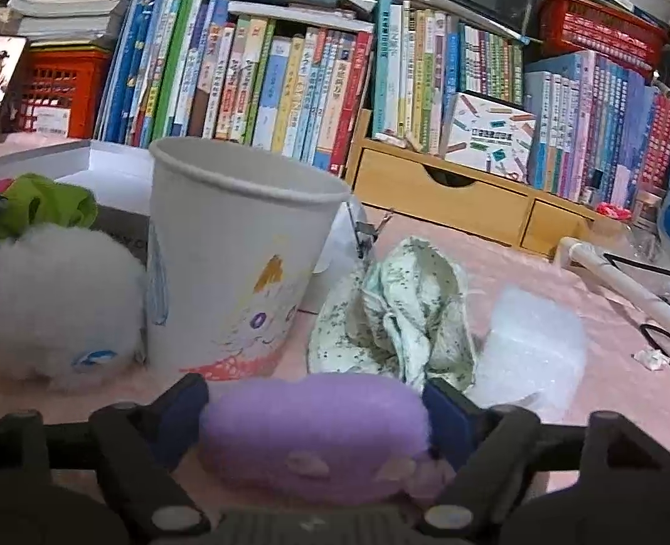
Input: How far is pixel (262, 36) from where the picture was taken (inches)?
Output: Its depth is about 23.2 inches.
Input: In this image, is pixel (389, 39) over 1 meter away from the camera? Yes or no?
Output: No.
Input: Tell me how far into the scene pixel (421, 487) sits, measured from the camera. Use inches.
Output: 4.6 inches.
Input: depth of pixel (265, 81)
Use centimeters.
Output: Approximately 62.3 centimeters.
